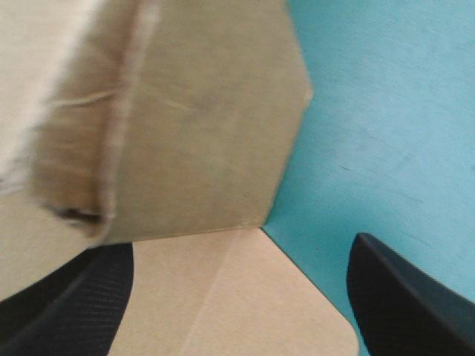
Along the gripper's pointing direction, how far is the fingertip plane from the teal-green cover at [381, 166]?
115 millimeters

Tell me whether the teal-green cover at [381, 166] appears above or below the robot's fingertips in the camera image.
above

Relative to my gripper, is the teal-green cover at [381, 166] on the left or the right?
right

